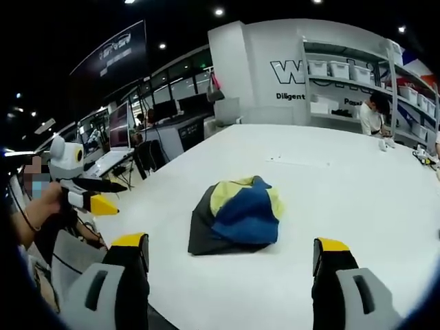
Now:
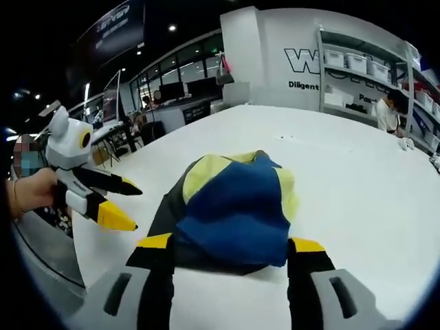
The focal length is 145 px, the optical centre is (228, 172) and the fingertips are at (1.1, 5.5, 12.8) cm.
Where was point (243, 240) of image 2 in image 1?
[253, 231]
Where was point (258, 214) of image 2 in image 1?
[260, 216]
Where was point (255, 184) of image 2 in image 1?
[256, 200]
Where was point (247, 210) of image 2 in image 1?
[254, 215]
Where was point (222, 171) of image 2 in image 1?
[237, 194]
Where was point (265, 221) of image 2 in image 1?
[264, 220]
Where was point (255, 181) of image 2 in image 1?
[256, 199]
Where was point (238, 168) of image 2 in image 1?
[246, 191]
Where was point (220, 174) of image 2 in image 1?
[236, 196]
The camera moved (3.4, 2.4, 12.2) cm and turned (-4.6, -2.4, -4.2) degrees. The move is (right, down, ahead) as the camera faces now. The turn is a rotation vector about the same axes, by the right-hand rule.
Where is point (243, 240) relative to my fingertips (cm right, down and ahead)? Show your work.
In image 1: (253, 231)
Lens distortion: too large to triangulate
Estimated depth ≈ 13.2 cm
Right of the camera ≈ 1.5 cm
Down from the camera ≈ 6.8 cm
Offset = (right, down, depth) - fingertips = (1.5, 6.8, 13.2) - (1.1, 5.5, 12.8) = (0.4, 1.3, 0.4) cm
Would the fingertips close on that exact spot? maybe
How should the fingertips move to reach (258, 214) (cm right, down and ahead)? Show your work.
In image 1: (260, 216)
Lens distortion: small
Corrected for the turn = (260, 216) rotated by (4.6, 2.4, 4.2) degrees = (263, 206)
Shift in y = 206 - 214 = -8 px, too small to triangulate
Estimated depth ≈ 15.5 cm
Right of the camera ≈ 3.3 cm
Down from the camera ≈ 4.7 cm
Offset = (right, down, depth) - fingertips = (3.3, 4.7, 15.5) - (1.1, 5.5, 12.8) = (2.2, -0.8, 2.7) cm
Would the fingertips close on that exact spot? no
